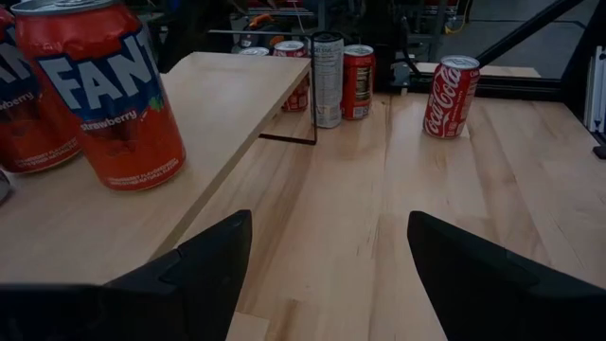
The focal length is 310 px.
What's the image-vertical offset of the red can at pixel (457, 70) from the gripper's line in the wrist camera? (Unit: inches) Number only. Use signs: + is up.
1.8
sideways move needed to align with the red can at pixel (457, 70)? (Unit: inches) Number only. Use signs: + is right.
8.4
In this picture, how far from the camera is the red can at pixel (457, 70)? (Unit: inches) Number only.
17.6
